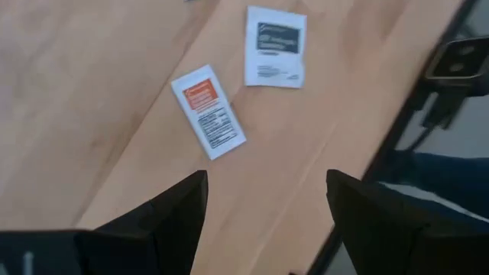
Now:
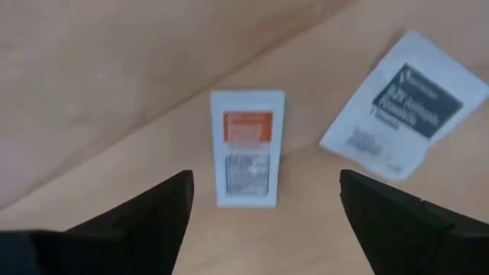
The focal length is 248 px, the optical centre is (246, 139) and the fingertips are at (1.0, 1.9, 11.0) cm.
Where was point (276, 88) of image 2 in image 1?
[204, 64]
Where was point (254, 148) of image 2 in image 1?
[212, 105]
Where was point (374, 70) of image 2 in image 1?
[246, 32]
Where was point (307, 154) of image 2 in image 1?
[243, 94]
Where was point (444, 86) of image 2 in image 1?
[284, 24]
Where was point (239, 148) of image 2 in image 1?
[203, 110]
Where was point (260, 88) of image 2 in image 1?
[195, 68]
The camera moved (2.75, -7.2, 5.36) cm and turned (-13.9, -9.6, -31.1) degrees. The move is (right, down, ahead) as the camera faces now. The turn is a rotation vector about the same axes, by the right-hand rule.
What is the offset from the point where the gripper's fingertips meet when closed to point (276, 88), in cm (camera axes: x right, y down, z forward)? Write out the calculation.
In image 1: (204, 64)
Lens distortion: small
With the camera's turn undone = (204, 64) rotated by (13.9, 9.6, 31.1) degrees = (309, -7)
Parallax in y = -7 − 88 = -95 px
Pixels from centre = -7 − 139 = -146 px
Depth = (focal length × move down − pixels from centre × move ahead) ÷ parallax = (248 × (-7.2) − (-146) × 5.36) ÷ (-95) = (-1785.6 − (-782.56)) ÷ (-95) = -1003.04 ÷ (-95) = 10.6 cm
Right of the camera = (x − centre x) × depth ÷ focal length = (276 − 246) × 10.6 ÷ 248 = 1.3 cm
Down from the camera = (y − centre y) × depth ÷ focal length = (88 − 139) × 10.6 ÷ 248 = -2.2 cm
From the fingertips = (right, down, depth) − fingertips = (1.3, -2.2, 10.6) − (1.0, 1.9, 11.0) = (0.3, -4.1, -0.4) cm
Between the fingers? no
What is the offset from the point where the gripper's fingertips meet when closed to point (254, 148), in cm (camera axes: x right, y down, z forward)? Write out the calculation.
In image 1: (212, 105)
Lens distortion: small
With the camera's turn undone = (212, 105) rotated by (13.9, 9.6, 31.1) degrees = (292, 41)
Parallax in y = 41 − 148 = -107 px
Pixels from centre = 41 − 139 = -98 px
Depth = (focal length × move down − pixels from centre × move ahead) ÷ parallax = (248 × (-7.2) − (-98) × 5.36) ÷ (-107) = (-1785.6 − (-525.28)) ÷ (-107) = -1260.32 ÷ (-107) = 11.8 cm
Right of the camera = (x − centre x) × depth ÷ focal length = (254 − 246) × 11.8 ÷ 248 = 0.4 cm
Down from the camera = (y − centre y) × depth ÷ focal length = (148 − 139) × 11.8 ÷ 248 = 0.4 cm
From the fingertips = (right, down, depth) − fingertips = (0.4, 0.4, 11.8) − (1.0, 1.9, 11.0) = (-0.6, -1.5, 0.8) cm
Between the fingers? maybe
